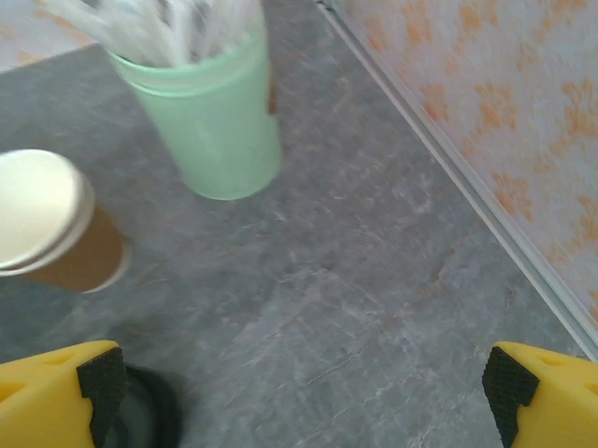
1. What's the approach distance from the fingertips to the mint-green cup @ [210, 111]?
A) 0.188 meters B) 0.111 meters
A
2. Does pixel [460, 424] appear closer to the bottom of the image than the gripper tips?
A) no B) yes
B
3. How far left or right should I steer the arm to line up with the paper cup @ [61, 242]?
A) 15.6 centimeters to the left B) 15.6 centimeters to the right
A
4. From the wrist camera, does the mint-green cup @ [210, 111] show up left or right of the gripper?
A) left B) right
A
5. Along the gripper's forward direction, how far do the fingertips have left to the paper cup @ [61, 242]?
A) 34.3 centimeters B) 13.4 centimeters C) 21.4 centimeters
B
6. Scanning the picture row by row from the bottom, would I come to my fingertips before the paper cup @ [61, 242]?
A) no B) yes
B
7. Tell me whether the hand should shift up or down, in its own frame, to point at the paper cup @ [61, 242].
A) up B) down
B
